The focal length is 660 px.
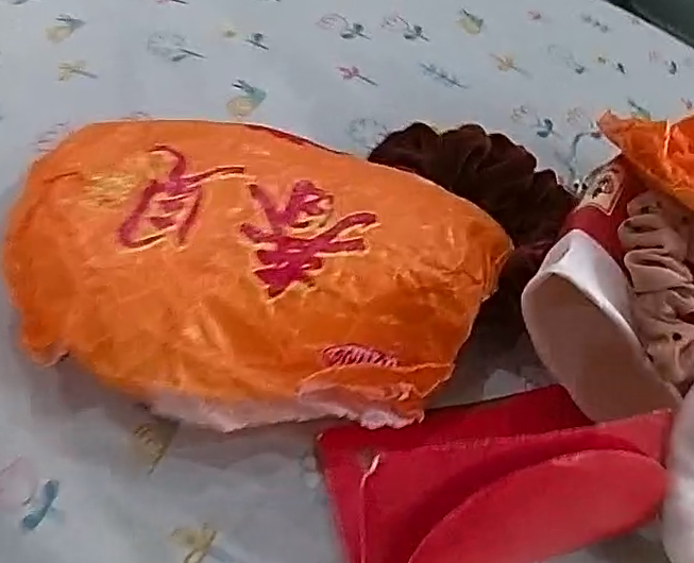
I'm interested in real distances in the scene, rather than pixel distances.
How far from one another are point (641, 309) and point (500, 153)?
0.268 feet

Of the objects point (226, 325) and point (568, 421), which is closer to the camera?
point (226, 325)

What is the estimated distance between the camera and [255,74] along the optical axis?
0.26 metres

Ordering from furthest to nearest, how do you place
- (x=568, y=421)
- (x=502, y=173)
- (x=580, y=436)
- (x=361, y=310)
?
1. (x=502, y=173)
2. (x=568, y=421)
3. (x=361, y=310)
4. (x=580, y=436)

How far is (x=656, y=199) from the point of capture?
6.80 inches

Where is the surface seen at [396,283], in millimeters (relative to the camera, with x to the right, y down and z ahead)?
(13, 0, 172)

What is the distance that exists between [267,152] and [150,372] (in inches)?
2.70

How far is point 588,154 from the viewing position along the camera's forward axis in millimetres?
281

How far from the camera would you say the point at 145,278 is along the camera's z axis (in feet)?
0.52

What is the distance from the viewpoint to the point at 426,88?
11.01 inches

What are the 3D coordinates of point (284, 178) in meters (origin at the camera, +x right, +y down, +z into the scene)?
(-0.017, -0.028, 0.178)

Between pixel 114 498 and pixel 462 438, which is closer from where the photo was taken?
pixel 114 498

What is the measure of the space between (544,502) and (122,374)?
111 millimetres

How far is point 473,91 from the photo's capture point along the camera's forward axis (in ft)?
0.94

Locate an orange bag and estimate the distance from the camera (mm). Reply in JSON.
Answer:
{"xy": [239, 277], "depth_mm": 163}

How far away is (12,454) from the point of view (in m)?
0.16

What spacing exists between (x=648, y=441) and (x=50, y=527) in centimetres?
16.4

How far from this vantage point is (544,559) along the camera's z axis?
0.558 ft
